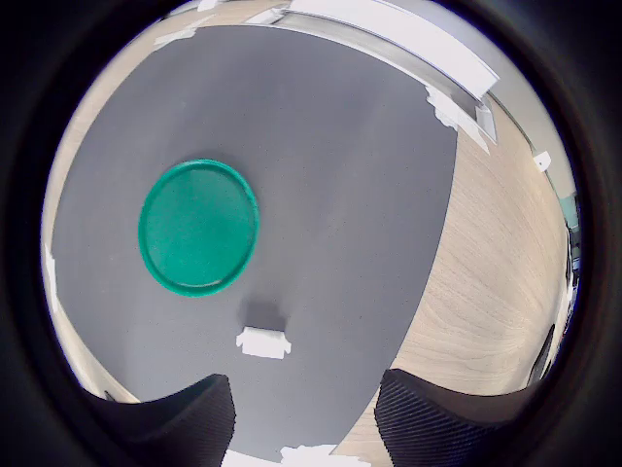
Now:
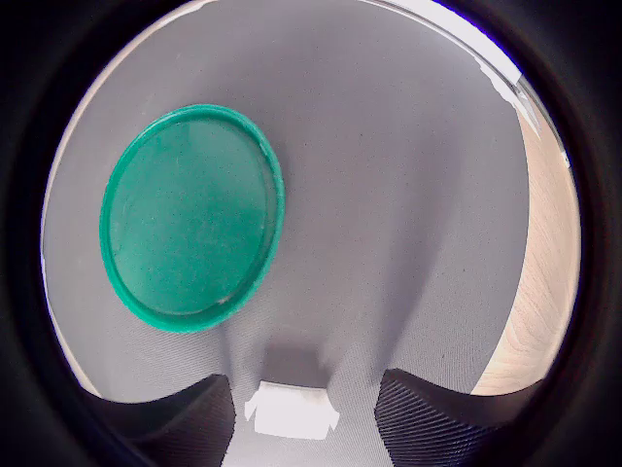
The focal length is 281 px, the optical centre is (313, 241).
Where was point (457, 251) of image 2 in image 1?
[365, 248]
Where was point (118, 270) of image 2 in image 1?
[151, 262]
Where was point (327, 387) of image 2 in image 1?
[284, 330]
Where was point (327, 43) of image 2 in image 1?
[287, 101]
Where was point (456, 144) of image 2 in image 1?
[372, 176]
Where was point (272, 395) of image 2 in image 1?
[252, 335]
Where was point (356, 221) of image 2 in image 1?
[297, 230]
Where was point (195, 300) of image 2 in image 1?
[207, 277]
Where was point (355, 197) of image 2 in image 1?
[297, 217]
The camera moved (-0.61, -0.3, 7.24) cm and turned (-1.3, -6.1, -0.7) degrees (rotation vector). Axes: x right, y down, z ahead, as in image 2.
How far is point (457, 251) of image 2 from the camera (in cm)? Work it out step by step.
Match in image 1: (365, 248)
Lens distortion: too large to triangulate
Depth by eye: about 9.3 cm
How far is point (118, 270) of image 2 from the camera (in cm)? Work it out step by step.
Match in image 1: (151, 262)
Lens distortion: too large to triangulate
Depth by eye: about 8.1 cm
